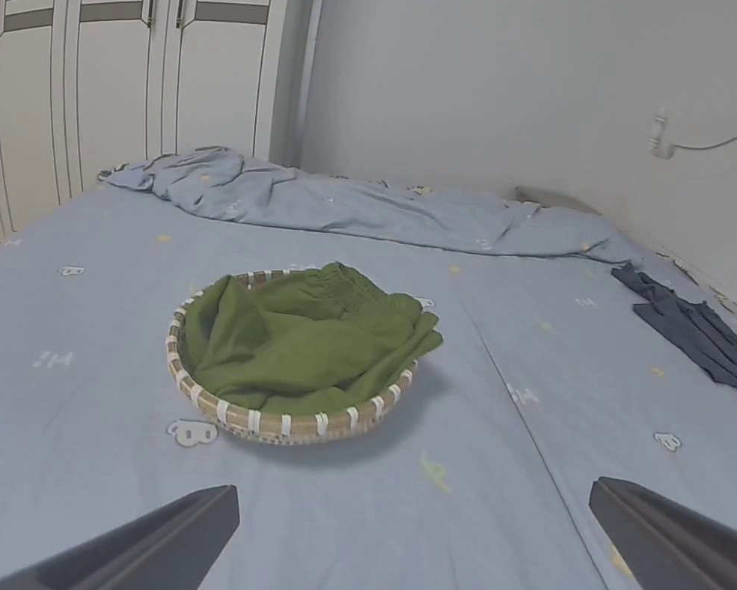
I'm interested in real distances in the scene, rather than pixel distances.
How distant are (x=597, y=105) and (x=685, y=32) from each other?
62.6cm

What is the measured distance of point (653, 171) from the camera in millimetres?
1338

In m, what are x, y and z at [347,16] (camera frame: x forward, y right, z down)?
(1.503, -0.118, -1.233)

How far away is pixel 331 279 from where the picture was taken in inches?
18.95

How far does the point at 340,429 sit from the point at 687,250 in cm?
150.6

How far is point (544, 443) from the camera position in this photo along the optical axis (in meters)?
0.41

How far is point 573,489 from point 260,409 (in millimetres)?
339

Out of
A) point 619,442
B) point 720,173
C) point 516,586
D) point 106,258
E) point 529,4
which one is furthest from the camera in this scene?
point 529,4

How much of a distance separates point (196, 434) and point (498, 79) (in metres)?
1.92

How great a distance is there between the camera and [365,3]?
4.834 ft

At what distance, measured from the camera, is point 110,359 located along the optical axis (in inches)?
16.96

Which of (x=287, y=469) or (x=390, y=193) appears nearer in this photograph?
(x=287, y=469)

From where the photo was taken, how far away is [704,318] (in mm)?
816

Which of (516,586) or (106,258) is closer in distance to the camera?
(516,586)

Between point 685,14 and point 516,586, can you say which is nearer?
point 516,586

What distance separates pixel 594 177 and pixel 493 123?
2.034 feet

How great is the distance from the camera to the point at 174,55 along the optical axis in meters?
1.11

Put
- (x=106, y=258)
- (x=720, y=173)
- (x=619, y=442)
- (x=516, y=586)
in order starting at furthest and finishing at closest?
1. (x=720, y=173)
2. (x=106, y=258)
3. (x=619, y=442)
4. (x=516, y=586)

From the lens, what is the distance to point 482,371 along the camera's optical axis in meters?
0.52

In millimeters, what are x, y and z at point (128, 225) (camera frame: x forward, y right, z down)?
(779, -530, -152)

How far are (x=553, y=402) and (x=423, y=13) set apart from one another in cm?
174.8

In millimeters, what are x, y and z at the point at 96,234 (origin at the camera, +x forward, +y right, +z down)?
(723, -574, -127)

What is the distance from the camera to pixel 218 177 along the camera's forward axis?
95.9 centimetres
